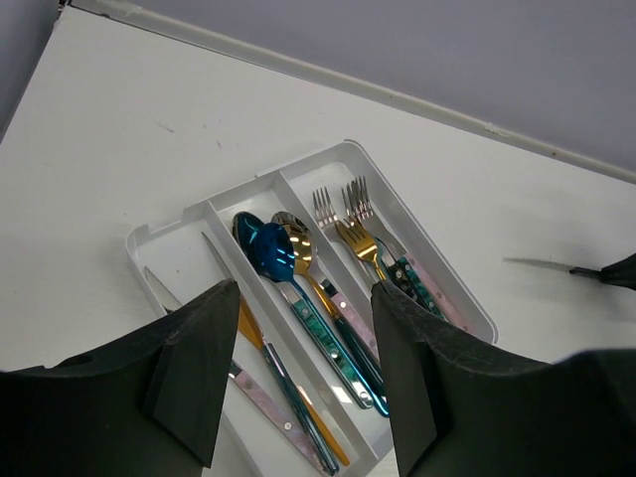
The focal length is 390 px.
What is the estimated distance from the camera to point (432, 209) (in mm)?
492

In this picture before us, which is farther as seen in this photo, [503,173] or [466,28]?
[503,173]

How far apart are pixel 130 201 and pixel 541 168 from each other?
597 millimetres

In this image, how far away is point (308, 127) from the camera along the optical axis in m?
0.471

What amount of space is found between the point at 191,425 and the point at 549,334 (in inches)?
19.57

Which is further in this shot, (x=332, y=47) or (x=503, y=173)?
(x=503, y=173)

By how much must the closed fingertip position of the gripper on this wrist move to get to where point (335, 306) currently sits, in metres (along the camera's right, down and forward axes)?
(0.020, 0.043, 0.221)

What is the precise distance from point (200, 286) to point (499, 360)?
0.998 feet

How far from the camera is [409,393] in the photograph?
0.092m

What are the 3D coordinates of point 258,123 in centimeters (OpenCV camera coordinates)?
(-7.1, -13.8, 44.6)

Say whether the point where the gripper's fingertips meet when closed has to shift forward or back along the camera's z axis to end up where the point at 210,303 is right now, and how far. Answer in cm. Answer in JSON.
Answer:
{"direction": "back", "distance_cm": 3.4}

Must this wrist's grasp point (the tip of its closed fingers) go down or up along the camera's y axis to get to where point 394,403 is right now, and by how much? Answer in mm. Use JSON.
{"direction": "down", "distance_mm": 31}

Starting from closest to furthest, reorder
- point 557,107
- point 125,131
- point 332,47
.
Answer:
point 125,131, point 332,47, point 557,107

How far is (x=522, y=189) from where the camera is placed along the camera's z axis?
22.81 inches

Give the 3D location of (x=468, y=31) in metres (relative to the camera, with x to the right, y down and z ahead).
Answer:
(0.190, -0.273, 0.495)

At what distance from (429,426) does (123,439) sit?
56 millimetres

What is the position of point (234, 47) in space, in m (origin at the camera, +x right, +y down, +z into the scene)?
(-0.113, -0.256, 0.501)

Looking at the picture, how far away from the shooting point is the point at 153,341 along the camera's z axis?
3.43 inches

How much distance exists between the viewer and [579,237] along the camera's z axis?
583mm

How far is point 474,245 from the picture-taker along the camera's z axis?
1.616ft

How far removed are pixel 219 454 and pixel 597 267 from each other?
0.570 meters

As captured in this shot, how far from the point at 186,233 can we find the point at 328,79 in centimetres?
31.7

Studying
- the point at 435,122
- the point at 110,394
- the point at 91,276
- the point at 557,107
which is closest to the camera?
the point at 110,394

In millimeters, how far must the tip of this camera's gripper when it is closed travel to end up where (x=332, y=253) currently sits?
228

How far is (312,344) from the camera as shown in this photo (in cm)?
35.6

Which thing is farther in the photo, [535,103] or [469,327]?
[535,103]

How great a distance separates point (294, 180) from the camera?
42.3cm
